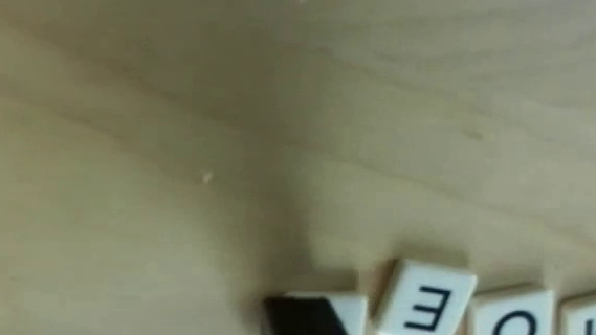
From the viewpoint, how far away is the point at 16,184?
0.484 feet

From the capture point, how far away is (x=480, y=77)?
16.8 centimetres

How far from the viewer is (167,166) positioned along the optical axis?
15.5cm

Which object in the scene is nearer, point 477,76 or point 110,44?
point 110,44

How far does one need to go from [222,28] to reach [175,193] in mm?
34

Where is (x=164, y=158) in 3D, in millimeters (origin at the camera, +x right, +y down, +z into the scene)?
(-27, -2, 154)

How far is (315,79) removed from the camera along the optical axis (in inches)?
6.20

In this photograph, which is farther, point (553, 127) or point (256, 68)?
point (553, 127)

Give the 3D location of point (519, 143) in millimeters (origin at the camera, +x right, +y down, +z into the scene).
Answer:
(46, -4, 175)

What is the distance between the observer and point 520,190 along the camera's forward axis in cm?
18.0

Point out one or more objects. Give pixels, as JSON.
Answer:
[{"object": "small white square letter tile", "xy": [350, 313]}]

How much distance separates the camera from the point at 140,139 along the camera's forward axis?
0.497 ft

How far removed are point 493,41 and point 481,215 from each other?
3.8 cm

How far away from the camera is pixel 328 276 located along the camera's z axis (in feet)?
0.571

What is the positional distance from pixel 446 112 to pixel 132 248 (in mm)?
71

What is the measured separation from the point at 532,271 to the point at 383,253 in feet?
0.122

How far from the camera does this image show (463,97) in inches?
6.61
